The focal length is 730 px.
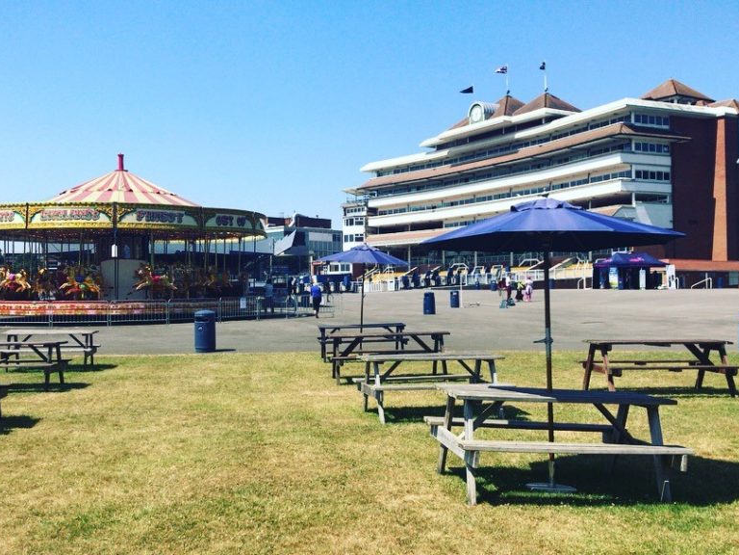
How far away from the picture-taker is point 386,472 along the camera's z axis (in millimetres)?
6596

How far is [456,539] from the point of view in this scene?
4968 millimetres

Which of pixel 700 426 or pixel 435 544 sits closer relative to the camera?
pixel 435 544

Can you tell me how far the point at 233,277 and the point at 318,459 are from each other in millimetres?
33101

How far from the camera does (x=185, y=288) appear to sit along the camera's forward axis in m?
30.3

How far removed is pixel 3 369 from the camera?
47.1 ft

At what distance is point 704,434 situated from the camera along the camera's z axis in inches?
317

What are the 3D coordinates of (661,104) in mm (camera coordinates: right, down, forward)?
(28405, -16803, 70973)

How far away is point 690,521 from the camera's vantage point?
529 centimetres

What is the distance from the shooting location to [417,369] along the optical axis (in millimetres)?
13746

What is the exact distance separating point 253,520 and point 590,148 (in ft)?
247

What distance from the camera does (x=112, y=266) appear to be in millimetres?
32021

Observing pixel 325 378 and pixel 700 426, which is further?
pixel 325 378

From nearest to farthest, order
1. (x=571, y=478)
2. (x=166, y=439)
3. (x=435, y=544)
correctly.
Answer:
(x=435, y=544), (x=571, y=478), (x=166, y=439)

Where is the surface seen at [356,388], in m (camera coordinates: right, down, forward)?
(-0.21, 1.76, 11.48)

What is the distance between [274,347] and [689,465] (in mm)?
12695

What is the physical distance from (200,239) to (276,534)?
107 ft

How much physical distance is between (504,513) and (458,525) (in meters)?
0.47

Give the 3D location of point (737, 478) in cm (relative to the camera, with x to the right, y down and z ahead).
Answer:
(321, 175, 638)

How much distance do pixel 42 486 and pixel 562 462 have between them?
4.80 m

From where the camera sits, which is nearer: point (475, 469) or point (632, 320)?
point (475, 469)

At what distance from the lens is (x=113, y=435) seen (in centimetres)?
825

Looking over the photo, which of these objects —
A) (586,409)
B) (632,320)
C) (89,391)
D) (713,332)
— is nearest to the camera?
(586,409)
